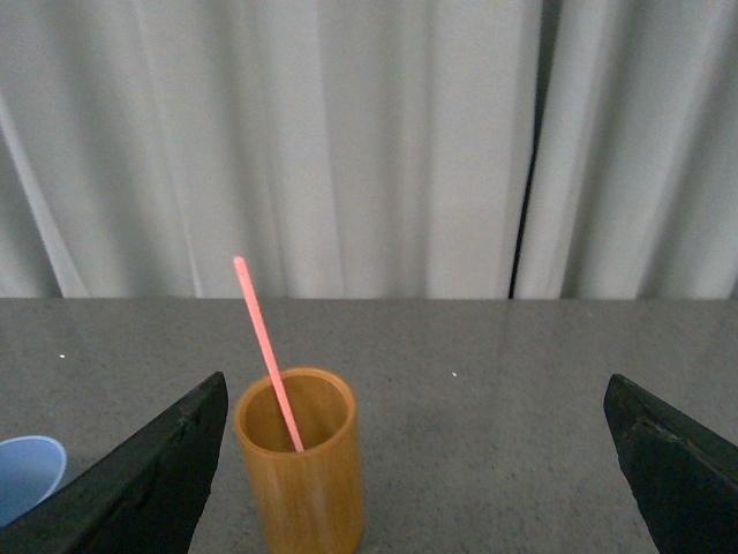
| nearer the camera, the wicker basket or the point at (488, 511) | wicker basket not found |
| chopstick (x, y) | (266, 352) |
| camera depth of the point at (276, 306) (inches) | 24.9 |
